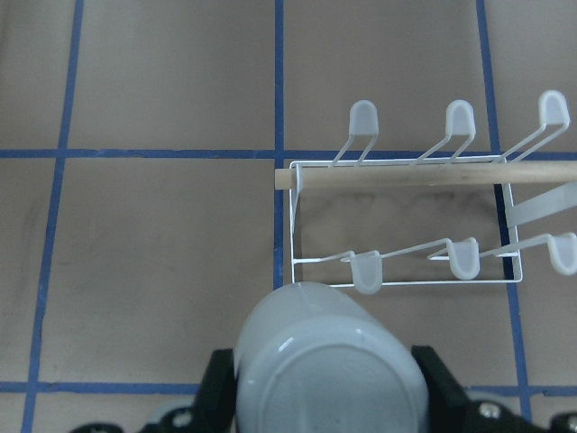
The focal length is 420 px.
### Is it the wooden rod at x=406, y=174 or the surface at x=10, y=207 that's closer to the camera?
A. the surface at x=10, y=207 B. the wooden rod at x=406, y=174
B

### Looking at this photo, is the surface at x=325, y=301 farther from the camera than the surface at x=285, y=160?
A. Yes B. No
B

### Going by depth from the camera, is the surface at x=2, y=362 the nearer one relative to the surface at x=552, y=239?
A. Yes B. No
B

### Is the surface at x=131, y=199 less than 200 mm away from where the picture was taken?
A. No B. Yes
A

